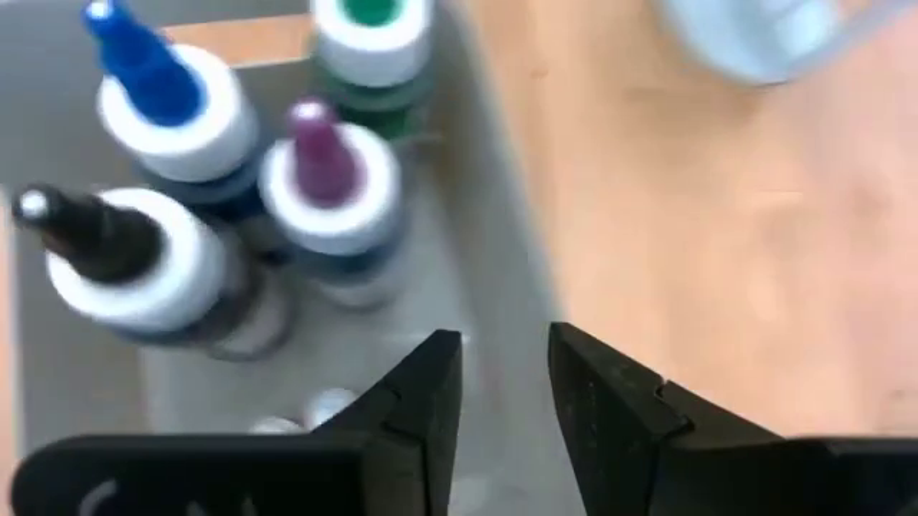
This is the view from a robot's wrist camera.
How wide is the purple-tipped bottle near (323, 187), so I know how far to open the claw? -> The purple-tipped bottle near (323, 187) measures 1.1 centimetres across.
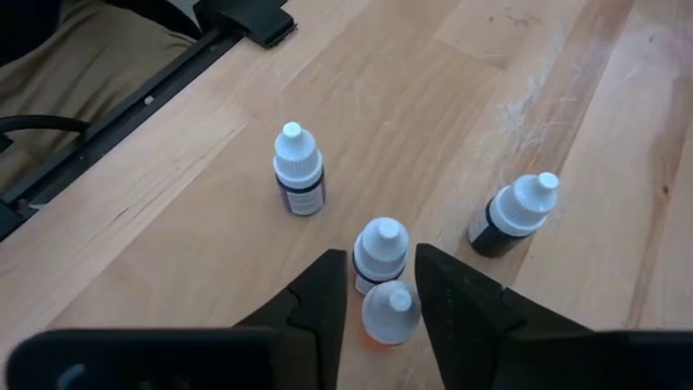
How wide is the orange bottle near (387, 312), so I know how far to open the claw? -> The orange bottle near (387, 312) measures 1.7 centimetres across.
